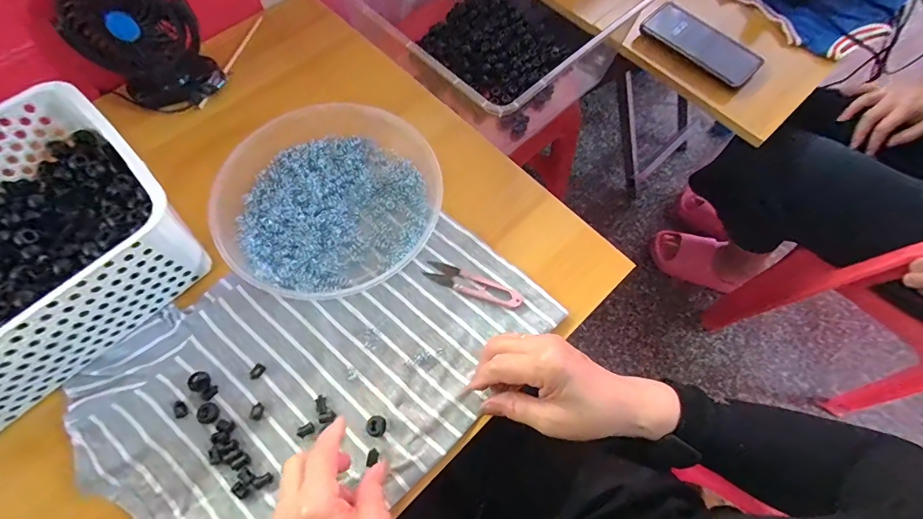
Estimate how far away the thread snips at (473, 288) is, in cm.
43.2
